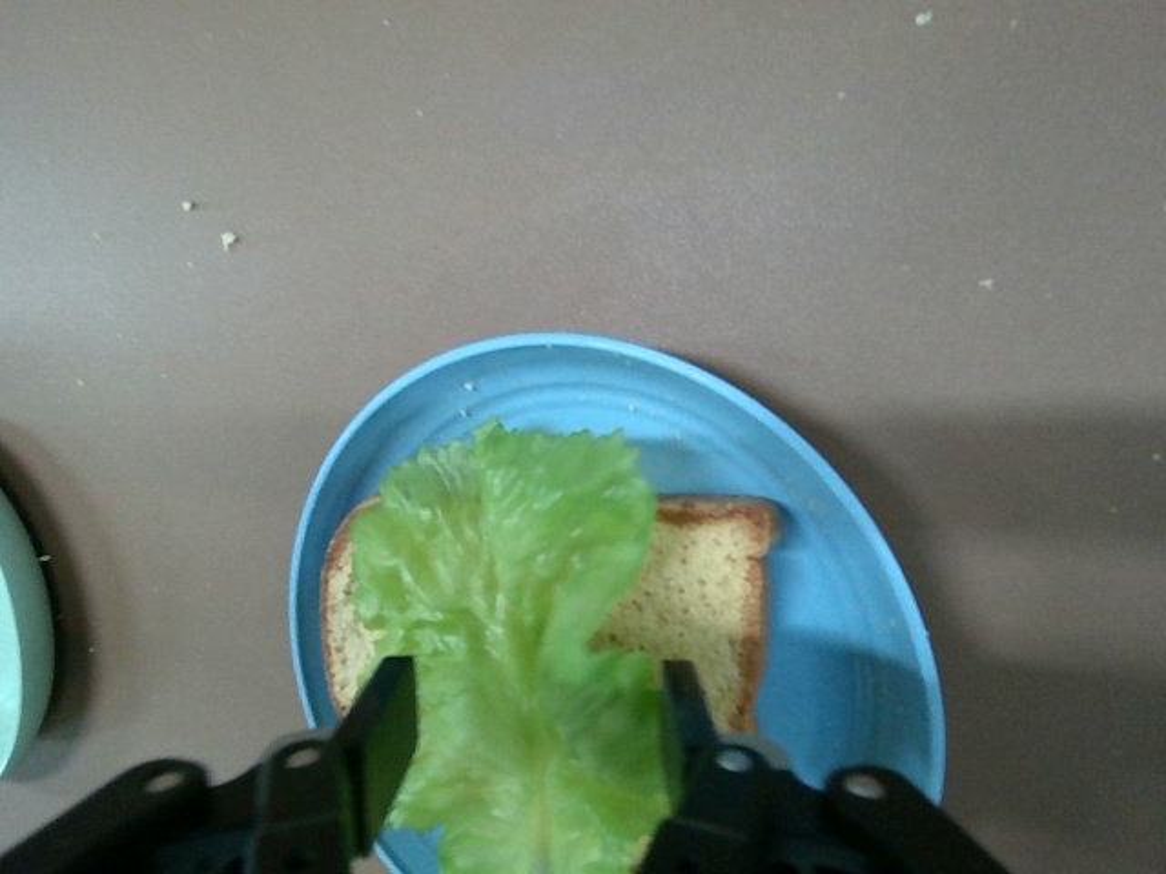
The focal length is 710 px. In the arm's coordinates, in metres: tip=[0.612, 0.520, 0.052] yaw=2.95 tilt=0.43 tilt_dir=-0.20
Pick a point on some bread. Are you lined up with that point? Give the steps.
Bread: pixel (702, 583)
Going straight down, the gripper lands at: (574, 665)
Error right in the picture ≈ 0.029 m
Error up in the picture ≈ 0.021 m
Picture right, in the arm's axes = (cos(yaw), sin(yaw)) = (cos(2.95), sin(2.95)) = (-0.982, 0.190)
Picture up, in the arm's axes = (-sin(yaw), cos(yaw)) = (-0.190, -0.982)
Move = error right · picture right + error up · picture up = 0.029 · (-0.982, 0.190) + 0.021 · (-0.190, -0.982) = (-0.032, -0.015) m
Target = tip + move = (0.612, 0.520) + (-0.032, -0.015) = (0.580, 0.505) m
Length of the move = √((-0.032)² + (-0.015)²) = 0.035 m
Lined up (within 0.02 m)? 0.035 ≥ 0.02, so no
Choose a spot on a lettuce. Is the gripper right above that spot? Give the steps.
Lettuce: pixel (512, 583)
Going straight down, the gripper lands at: (574, 665)
Error right in the picture ≈ -0.018 m
Error up in the picture ≈ 0.020 m
Picture right, in the arm's axes = (cos(yaw), sin(yaw)) = (cos(2.95), sin(2.95)) = (-0.982, 0.190)
Picture up, in the arm's axes = (-sin(yaw), cos(yaw)) = (-0.190, -0.982)
Move = error right · picture right + error up · picture up = -0.018 · (-0.982, 0.190) + 0.020 · (-0.190, -0.982) = (0.014, -0.023) m
Target = tip + move = (0.612, 0.520) + (0.014, -0.023) = (0.626, 0.497) m
Length of the move = √(0.014² + (-0.023)²) = 0.027 m
Lined up (within 0.02 m)? 0.027 ≥ 0.02, so no
